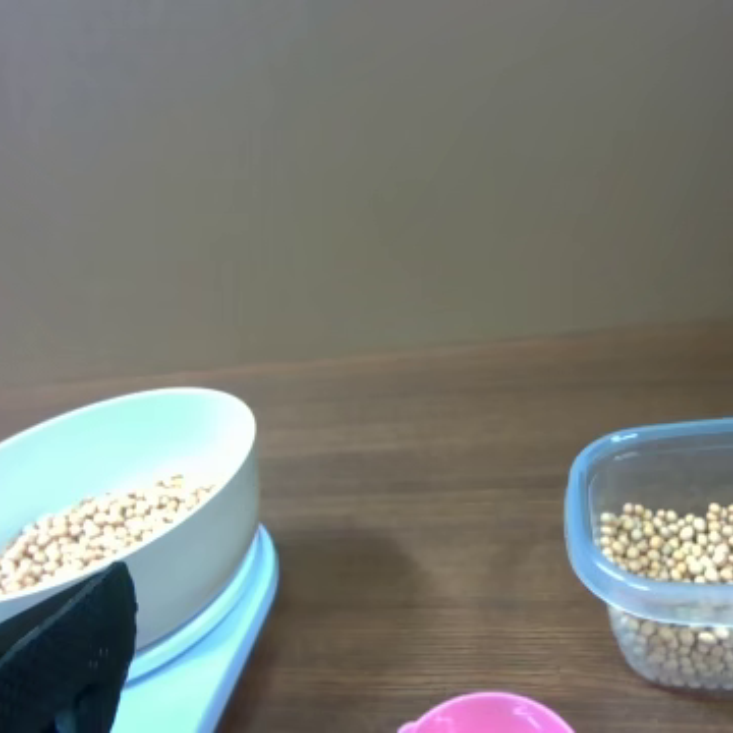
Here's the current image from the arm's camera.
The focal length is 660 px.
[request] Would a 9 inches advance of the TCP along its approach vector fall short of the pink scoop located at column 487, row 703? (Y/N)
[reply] N
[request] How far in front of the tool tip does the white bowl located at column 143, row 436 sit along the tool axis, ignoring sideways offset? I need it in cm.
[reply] 26.7 centimeters
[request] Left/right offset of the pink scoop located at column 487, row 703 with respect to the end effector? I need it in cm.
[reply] right by 1.2 centimeters
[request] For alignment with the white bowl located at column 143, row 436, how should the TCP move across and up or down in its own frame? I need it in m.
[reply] left by 0.188 meters; down by 0.131 meters
